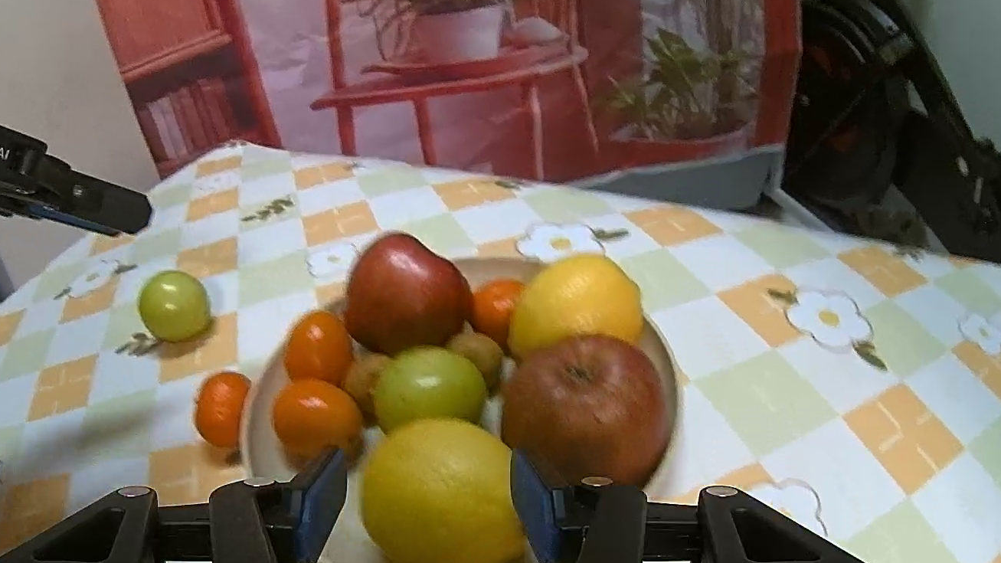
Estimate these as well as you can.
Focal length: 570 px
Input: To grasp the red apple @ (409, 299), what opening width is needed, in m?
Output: Somewhere near 0.059 m.
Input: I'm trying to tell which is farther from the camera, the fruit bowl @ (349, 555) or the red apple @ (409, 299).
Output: My answer is the red apple.
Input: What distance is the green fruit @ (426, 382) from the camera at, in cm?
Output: Around 22.7 cm.
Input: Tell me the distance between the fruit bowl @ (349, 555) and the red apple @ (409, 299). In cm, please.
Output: My estimate is 11.6 cm.
